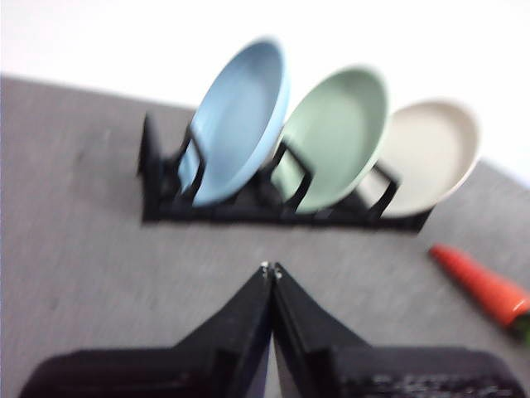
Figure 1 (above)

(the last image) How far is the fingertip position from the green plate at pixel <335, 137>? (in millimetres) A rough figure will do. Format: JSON {"estimate_mm": 394}
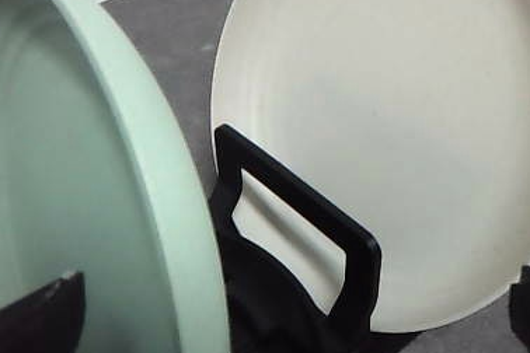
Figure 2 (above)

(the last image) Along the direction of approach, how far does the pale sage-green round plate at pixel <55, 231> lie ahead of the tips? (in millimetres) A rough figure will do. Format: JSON {"estimate_mm": 82}
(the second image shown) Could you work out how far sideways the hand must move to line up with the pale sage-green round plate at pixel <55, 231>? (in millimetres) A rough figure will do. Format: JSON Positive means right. {"right_mm": -85}
